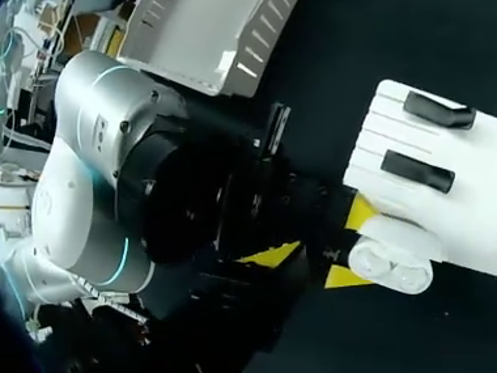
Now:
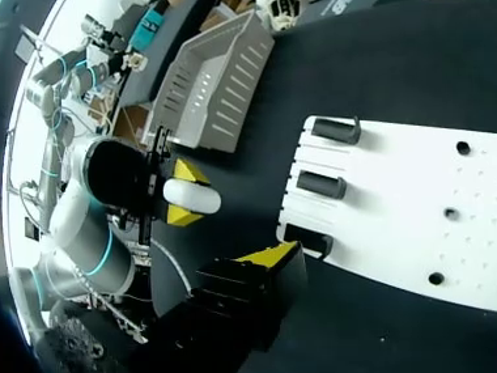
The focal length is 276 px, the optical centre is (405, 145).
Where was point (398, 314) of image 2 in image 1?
[468, 292]
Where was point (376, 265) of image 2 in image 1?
[459, 251]
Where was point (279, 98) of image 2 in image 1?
[330, 41]
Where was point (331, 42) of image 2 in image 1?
out of view
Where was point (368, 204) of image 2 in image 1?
[458, 194]
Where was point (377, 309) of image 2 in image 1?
[449, 289]
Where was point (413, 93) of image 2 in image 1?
out of view
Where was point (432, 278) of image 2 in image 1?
out of view
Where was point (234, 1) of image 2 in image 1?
out of view
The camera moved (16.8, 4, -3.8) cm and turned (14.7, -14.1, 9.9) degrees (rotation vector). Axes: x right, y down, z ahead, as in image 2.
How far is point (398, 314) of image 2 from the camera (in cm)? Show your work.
Same point in image 1: (468, 292)
Lens distortion: too large to triangulate
Depth by eye ~ 23.3 cm
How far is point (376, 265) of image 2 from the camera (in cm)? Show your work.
Same point in image 1: (459, 251)
Lens distortion: too large to triangulate
Depth by eye ~ 24.9 cm
